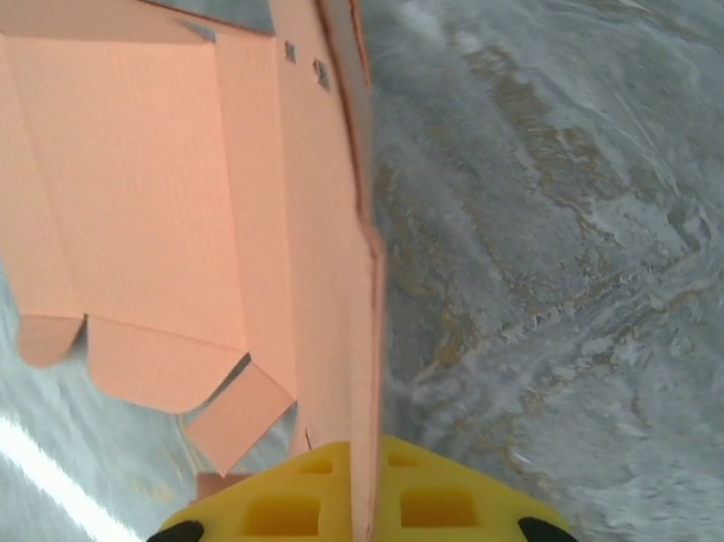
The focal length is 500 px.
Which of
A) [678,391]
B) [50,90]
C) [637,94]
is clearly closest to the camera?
[50,90]

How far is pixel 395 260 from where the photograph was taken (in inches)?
10.99

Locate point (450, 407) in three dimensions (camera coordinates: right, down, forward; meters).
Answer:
(0.046, 0.071, 0.261)

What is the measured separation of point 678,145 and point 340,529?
313 millimetres

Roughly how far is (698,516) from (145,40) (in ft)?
1.061

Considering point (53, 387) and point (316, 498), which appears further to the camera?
point (53, 387)

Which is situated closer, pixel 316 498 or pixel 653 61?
pixel 316 498

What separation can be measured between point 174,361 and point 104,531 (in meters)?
0.093

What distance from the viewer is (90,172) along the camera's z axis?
20.8cm

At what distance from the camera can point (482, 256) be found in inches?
10.99

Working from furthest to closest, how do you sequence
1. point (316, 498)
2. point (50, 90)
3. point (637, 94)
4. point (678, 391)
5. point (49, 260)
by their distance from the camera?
1. point (637, 94)
2. point (678, 391)
3. point (49, 260)
4. point (50, 90)
5. point (316, 498)

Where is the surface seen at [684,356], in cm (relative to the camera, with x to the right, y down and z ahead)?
(17.0, 4.5, 26.5)

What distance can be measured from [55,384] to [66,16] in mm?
189

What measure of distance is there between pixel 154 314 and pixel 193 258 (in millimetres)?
46

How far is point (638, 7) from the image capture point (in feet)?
1.027

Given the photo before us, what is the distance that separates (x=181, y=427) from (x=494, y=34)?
29.3 centimetres

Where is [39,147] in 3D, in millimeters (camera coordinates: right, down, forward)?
(-135, -52, 205)

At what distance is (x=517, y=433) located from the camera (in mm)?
258

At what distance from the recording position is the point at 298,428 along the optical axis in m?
0.252

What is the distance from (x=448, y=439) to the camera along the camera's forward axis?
258 millimetres

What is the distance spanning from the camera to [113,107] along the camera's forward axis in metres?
0.189

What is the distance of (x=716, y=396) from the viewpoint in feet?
0.854
